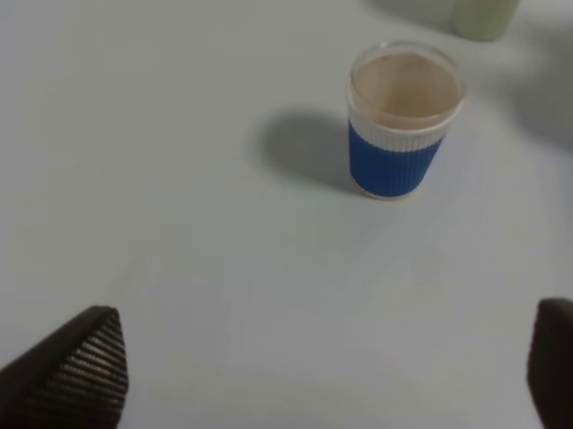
<question>Guess how far the blue cup near [396, 127] is from the lens. Answer in inches.</question>
<answer>8.6 inches</answer>
<question>What's the range from the camera to the surface at [79, 134], in inches?</question>
<answer>11.3 inches</answer>
<question>Report the depth value at the surface at [305, 211]. Answer in inches.</question>
<answer>10.4 inches</answer>
<question>Which is nearer to the camera, would you say: the surface at [300, 406] or the surface at [369, 240]?</question>
<answer>the surface at [300, 406]</answer>
<question>Estimate depth: the surface at [375, 396]. Answer in inches.</question>
<answer>8.6 inches</answer>
<question>Is the surface at [34, 91] more than 20 inches from where the picture was taken?</question>
<answer>nope</answer>
